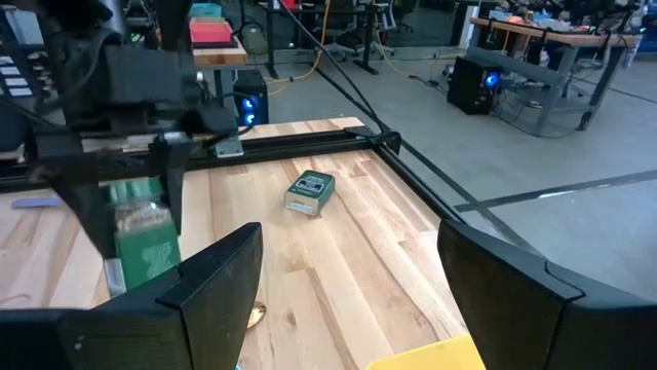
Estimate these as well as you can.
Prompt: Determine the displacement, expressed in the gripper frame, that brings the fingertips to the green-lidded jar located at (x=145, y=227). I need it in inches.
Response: The gripper should go 5.5 inches left, 2.3 inches down and 4.5 inches forward.

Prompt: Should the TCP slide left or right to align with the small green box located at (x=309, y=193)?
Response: Looks like left.

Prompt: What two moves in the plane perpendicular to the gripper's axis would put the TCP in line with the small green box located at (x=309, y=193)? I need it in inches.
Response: The sideways and vertical offset from the gripper's axis to the small green box located at (x=309, y=193) is 1.6 inches left and 5.8 inches down.

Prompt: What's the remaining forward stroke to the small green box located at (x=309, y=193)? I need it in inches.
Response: 15.7 inches in the pointing direction.

